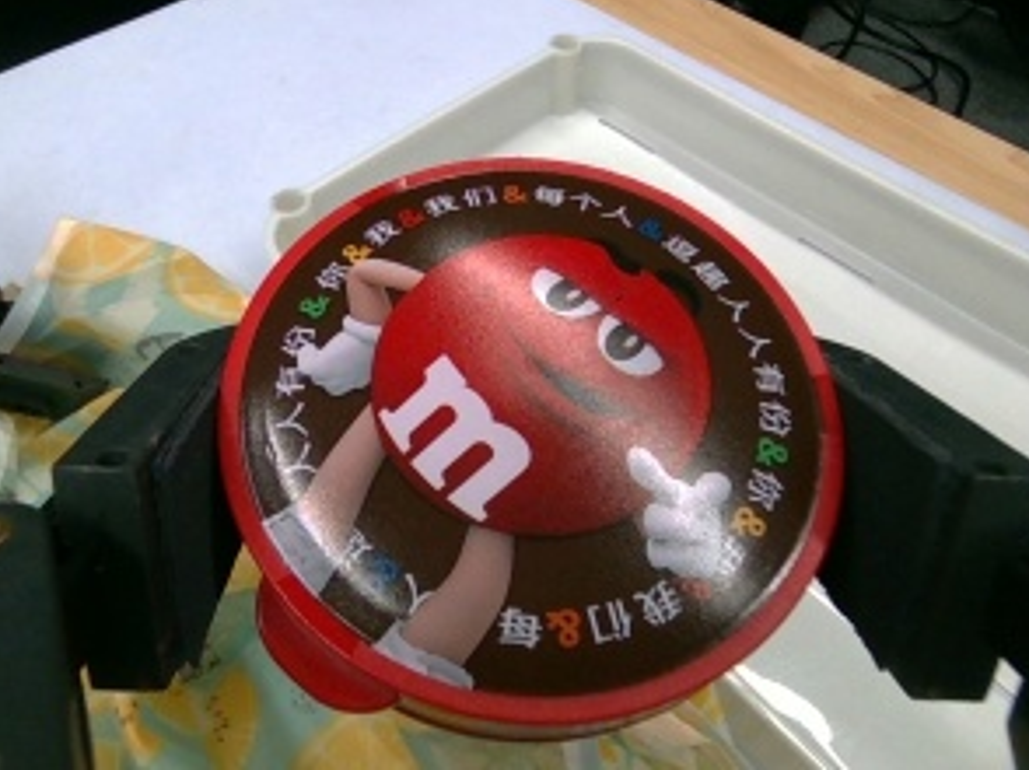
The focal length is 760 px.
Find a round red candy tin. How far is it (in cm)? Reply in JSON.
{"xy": [533, 428], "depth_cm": 8.3}
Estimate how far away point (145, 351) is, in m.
0.259
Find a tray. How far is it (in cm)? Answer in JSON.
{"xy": [922, 281], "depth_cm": 30.8}
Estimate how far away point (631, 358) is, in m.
0.088
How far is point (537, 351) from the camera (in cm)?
8.9
